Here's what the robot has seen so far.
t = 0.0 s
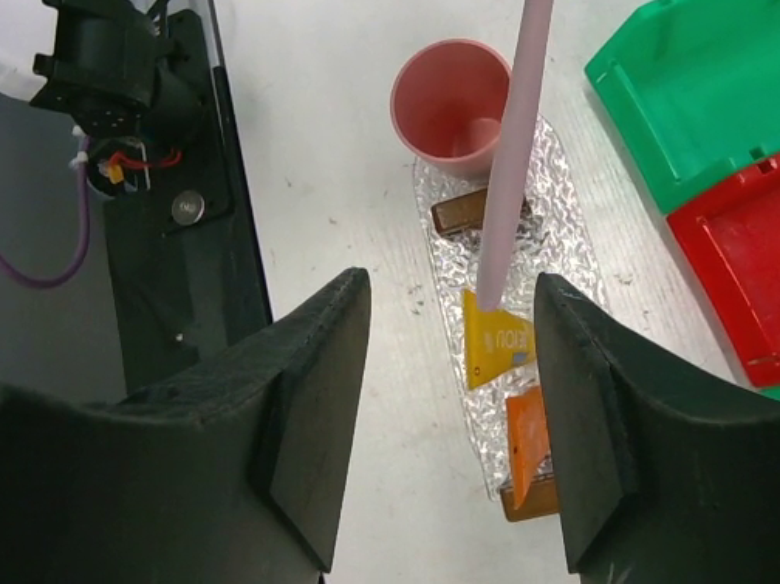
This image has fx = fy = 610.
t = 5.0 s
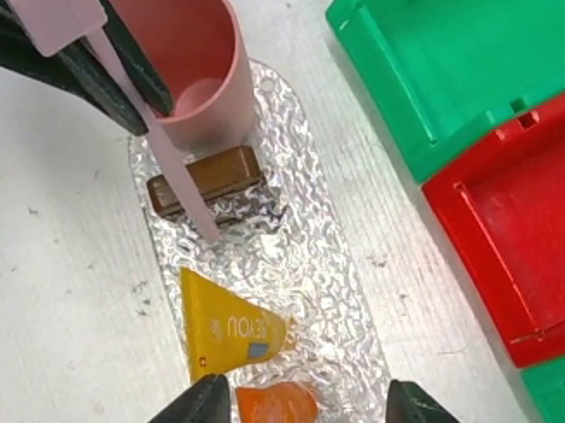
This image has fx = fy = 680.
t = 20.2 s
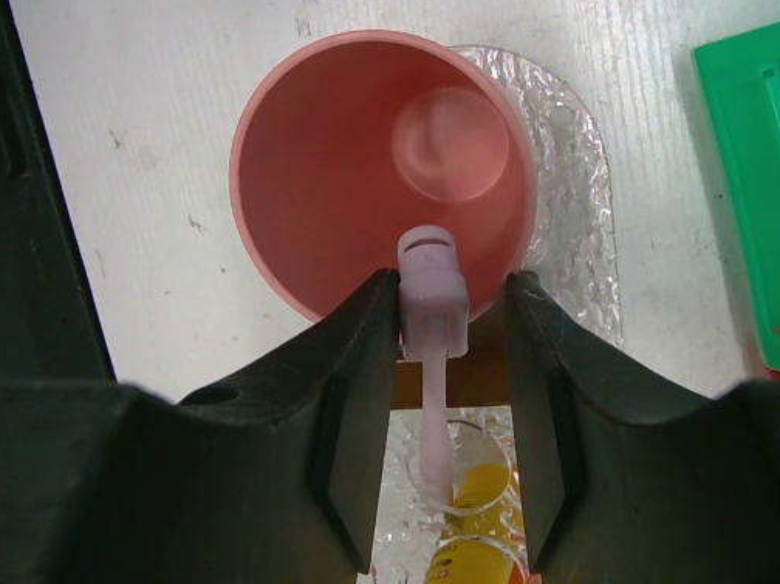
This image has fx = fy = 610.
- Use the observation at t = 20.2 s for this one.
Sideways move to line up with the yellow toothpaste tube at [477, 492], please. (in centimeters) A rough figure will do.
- 1 cm right
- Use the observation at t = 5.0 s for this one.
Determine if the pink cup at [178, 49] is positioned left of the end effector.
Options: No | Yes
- Yes
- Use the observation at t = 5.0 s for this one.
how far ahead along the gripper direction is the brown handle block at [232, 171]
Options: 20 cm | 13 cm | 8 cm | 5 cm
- 20 cm
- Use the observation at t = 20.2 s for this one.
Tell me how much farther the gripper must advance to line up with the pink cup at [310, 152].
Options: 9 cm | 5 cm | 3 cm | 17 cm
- 5 cm
